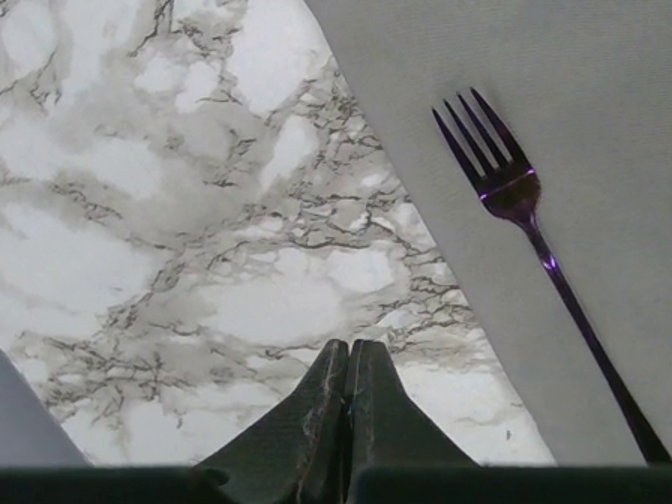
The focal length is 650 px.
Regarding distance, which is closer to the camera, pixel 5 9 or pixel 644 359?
pixel 644 359

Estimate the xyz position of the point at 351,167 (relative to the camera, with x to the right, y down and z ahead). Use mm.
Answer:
(8, -37, 287)

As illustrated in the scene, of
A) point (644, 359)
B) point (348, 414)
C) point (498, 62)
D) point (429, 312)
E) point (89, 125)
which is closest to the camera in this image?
point (348, 414)

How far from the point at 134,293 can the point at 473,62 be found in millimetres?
219

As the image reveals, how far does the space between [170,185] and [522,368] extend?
190mm

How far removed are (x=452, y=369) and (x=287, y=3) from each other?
181mm

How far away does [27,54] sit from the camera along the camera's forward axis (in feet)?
1.04

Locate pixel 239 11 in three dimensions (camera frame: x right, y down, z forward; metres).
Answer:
(-0.039, -0.099, 0.275)

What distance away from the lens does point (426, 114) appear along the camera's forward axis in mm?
260

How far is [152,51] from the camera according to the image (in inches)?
11.65

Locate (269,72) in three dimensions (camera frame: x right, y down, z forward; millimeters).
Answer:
(-28, -76, 282)

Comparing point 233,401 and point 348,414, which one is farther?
point 233,401

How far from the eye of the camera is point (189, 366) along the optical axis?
1.212ft

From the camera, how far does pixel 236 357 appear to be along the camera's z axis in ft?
1.17

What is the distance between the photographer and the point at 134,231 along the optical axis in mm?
341

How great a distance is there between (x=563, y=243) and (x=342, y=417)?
18.9 cm

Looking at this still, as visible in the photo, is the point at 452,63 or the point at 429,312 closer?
the point at 452,63

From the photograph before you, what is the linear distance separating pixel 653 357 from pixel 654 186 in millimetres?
78

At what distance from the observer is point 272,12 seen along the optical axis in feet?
0.89

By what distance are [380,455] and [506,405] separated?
0.820 feet

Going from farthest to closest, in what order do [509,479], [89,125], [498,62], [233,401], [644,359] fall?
[233,401]
[89,125]
[644,359]
[498,62]
[509,479]

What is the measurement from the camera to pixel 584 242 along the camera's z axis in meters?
0.26

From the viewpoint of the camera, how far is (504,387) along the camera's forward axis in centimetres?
30.6
